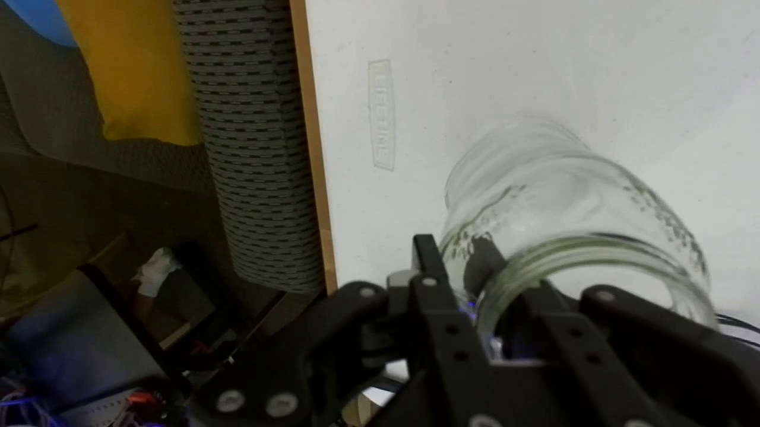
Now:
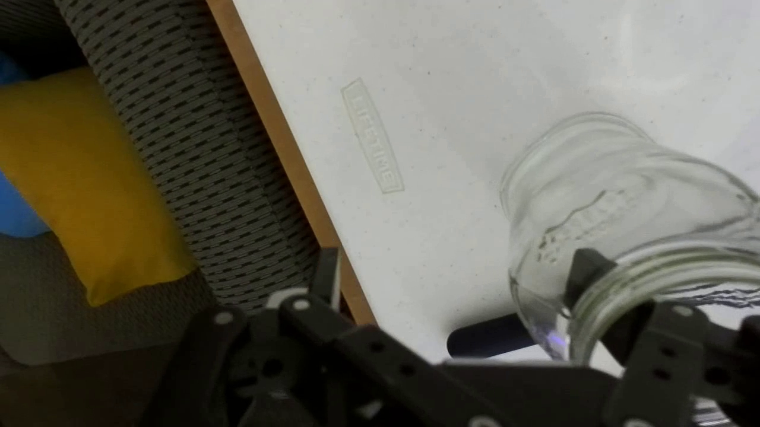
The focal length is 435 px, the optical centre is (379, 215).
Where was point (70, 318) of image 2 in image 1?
[85, 131]
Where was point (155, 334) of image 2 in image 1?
[157, 175]
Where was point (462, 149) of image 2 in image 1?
[454, 159]
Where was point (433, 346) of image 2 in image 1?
hidden
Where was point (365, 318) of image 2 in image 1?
[326, 255]
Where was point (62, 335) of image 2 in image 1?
[75, 143]
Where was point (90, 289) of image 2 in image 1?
[107, 123]
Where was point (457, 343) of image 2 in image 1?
hidden
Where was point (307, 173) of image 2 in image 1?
[318, 118]
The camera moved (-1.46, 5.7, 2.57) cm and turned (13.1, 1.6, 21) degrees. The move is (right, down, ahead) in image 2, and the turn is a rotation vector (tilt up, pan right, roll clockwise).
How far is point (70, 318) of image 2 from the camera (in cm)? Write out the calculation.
In image 1: (85, 131)
Lens distortion: small
Corrected for the turn = (85, 131) rotated by (-13.1, -1.6, -21) degrees = (71, 345)
Parallax in y = 345 - 318 = 27 px
Pixels from centre = 345 - 215 = 130 px
Depth = (focal length * move down - pixels from centre * move ahead) / parallax = (435 * 5.7 - 130 * 2.57) / 27 = (2479.5 - 334.1) / 27 = 2145.4 / 27 = 79.5 cm
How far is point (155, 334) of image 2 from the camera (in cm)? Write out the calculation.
In image 1: (157, 175)
Lens distortion: small
Corrected for the turn = (157, 175) rotated by (-13.1, -1.6, -21) degrees = (154, 361)
Parallax in y = 361 - 334 = 27 px
Pixels from centre = 361 - 215 = 146 px
Depth = (focal length * move down - pixels from centre * move ahead) / parallax = (435 * 5.7 - 146 * 2.57) / 27 = (2479.5 - 375.22) / 27 = 2104.28 / 27 = 77.9 cm
